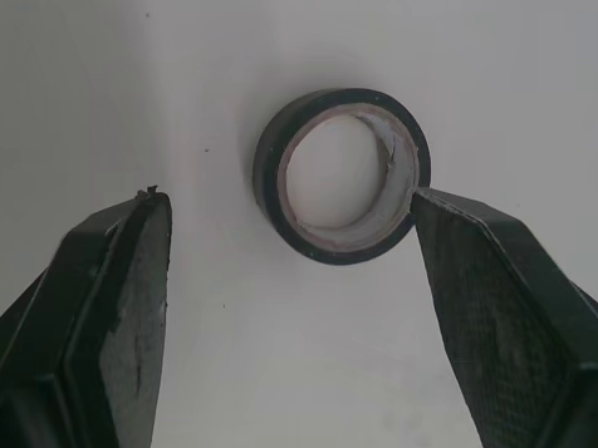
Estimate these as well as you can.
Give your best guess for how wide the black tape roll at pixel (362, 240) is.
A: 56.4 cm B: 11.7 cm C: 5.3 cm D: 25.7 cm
C
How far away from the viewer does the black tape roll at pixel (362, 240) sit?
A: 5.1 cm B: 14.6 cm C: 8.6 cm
B
